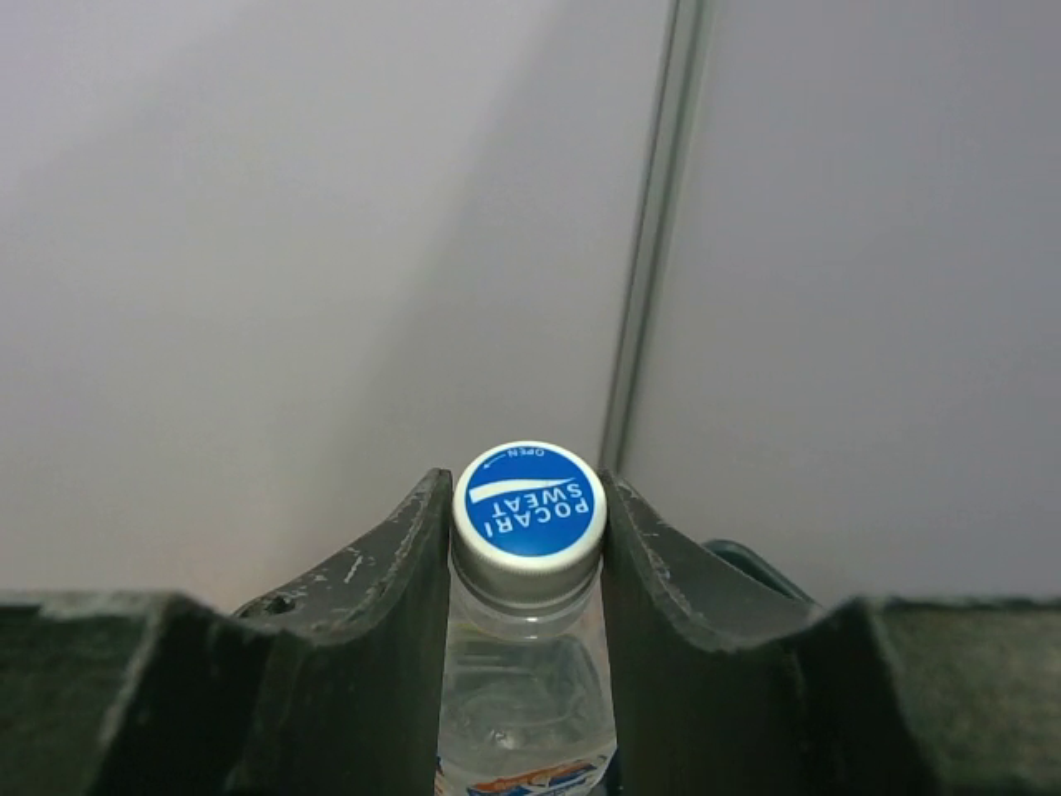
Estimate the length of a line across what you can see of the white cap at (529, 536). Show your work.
True size ≈ 3.4 cm
Edge pixels: (529, 441), (529, 612)
Size in pixels = 612 − 441 = 171 px
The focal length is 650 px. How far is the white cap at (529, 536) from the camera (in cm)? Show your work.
Depth = focal length × true size / size in pixels = 650 × 3.4 / 171 = 12.9 cm
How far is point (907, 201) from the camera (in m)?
0.402
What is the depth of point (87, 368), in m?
0.545
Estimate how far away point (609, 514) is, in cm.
11.9
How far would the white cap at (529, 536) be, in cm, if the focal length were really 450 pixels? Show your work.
Depth = focal length × true size / size in pixels = 450 × 3.4 / 171 = 8.9 cm
